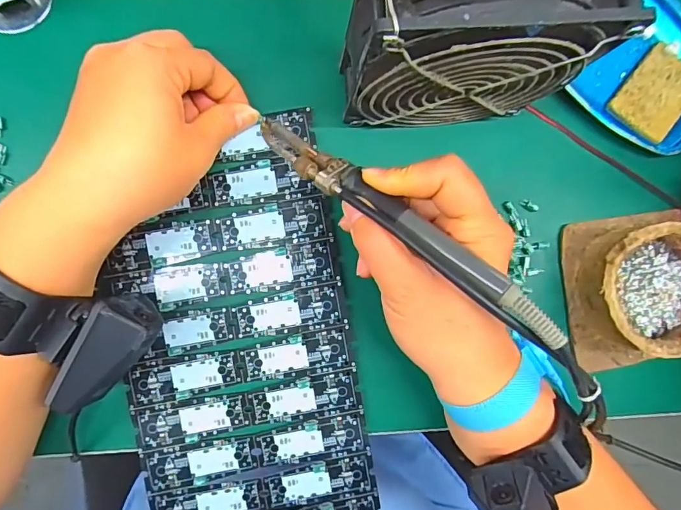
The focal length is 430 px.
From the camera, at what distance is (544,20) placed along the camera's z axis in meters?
0.181

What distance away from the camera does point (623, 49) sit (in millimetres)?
315

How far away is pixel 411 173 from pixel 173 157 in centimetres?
12.4

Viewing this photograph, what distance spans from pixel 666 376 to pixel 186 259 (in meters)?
0.351

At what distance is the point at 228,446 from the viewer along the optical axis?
27.8 centimetres

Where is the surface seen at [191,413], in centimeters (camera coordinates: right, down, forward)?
(-9.8, 10.4, 27.5)

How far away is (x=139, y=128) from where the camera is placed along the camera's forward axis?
20.7 centimetres

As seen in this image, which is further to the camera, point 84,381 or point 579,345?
point 579,345

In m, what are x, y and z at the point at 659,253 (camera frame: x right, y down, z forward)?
(0.220, 0.000, 0.311)

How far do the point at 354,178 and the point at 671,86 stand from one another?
0.241m

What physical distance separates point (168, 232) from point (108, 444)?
0.486 ft

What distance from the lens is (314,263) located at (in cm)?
28.2

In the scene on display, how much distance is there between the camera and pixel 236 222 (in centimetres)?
27.8

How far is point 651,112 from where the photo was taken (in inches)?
12.11

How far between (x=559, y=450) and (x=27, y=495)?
3.222ft

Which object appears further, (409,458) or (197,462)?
(409,458)

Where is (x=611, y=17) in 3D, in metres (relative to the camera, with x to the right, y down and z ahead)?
(0.109, -0.096, 0.183)

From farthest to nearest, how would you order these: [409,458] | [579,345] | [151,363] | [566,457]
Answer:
[409,458] → [579,345] → [151,363] → [566,457]

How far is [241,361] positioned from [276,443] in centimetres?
5.9

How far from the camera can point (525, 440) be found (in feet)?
0.787

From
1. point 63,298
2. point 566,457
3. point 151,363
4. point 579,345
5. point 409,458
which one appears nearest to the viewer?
point 63,298

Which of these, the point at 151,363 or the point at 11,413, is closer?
the point at 11,413

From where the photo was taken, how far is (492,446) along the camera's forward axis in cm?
24.7
